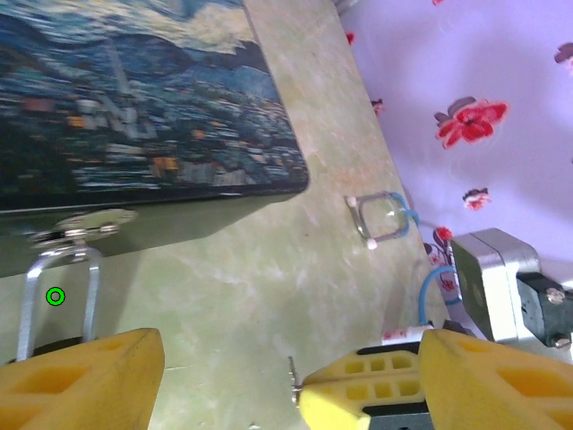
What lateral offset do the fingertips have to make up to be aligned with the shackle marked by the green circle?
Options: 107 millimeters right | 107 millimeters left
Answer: 107 millimeters left
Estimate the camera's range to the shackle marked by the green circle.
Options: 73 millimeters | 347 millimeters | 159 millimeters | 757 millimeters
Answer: 159 millimeters
